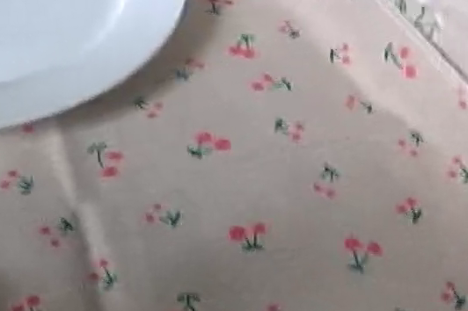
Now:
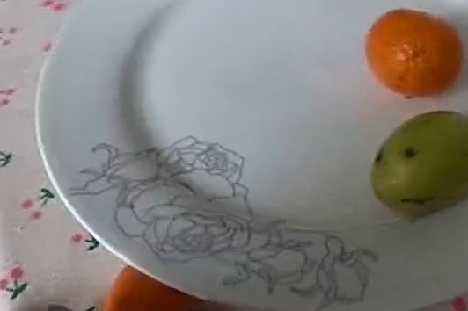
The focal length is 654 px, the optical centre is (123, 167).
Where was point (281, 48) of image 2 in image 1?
out of view
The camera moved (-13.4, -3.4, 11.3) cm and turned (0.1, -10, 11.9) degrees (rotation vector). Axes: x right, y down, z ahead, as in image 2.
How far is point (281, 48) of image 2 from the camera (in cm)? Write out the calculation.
In image 1: out of view, so can't triangulate
Depth by eye: about 24.5 cm
